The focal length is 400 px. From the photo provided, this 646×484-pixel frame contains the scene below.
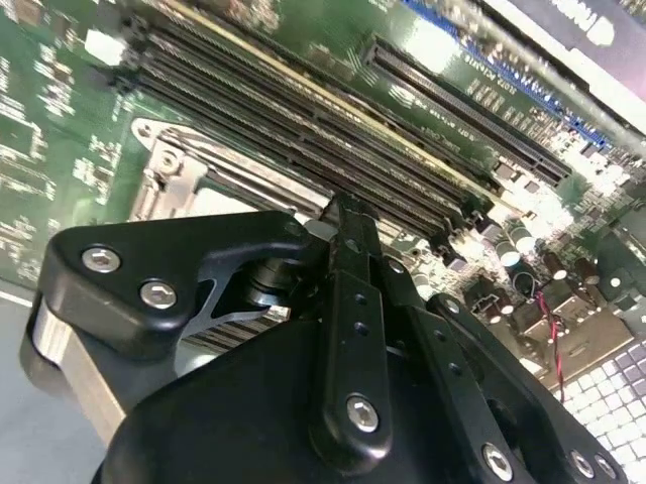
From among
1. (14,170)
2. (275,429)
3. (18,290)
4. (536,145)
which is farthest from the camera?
(18,290)

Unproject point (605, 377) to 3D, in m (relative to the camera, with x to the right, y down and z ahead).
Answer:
(0.123, 0.060, 0.171)

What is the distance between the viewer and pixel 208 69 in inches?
5.41

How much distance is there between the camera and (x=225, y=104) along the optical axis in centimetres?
14.5

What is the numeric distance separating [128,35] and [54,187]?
84 millimetres

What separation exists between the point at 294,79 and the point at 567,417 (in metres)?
0.126

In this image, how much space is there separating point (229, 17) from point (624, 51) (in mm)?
109

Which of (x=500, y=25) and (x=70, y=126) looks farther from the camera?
(x=70, y=126)

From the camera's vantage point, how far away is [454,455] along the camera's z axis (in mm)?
65

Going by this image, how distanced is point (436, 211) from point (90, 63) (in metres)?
0.142

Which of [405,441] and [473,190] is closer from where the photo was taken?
[405,441]

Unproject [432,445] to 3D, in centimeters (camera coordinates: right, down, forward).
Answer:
(2.0, 3.6, 7.0)

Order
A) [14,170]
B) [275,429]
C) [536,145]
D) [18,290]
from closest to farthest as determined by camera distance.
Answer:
[275,429], [536,145], [14,170], [18,290]

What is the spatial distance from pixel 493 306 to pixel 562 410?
0.107 metres

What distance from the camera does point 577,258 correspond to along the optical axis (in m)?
0.184

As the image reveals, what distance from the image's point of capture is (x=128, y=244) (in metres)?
0.076

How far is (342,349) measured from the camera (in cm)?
7.4

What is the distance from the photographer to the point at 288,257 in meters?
0.106

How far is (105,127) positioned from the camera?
0.504 ft

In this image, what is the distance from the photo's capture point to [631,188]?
162mm

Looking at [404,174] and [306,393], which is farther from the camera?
[404,174]

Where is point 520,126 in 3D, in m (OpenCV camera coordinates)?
(0.074, -0.042, 0.148)

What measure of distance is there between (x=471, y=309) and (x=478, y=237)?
4.7 centimetres
